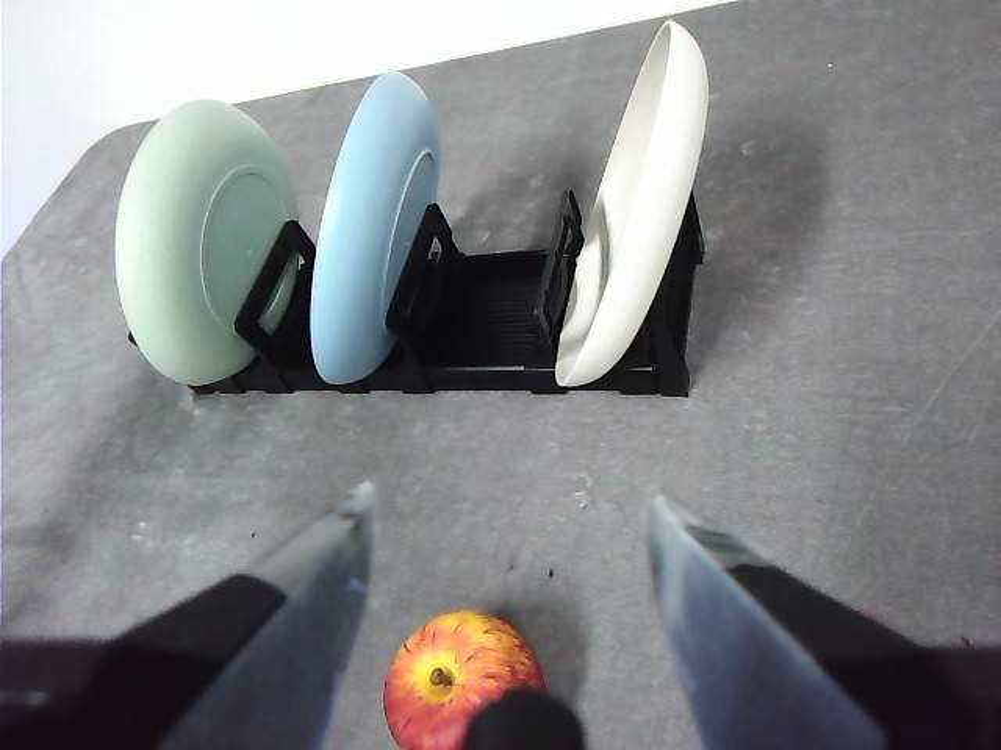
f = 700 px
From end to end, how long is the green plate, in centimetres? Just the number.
17.9

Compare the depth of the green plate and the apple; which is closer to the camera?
apple

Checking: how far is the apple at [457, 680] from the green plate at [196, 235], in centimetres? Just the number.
30.2

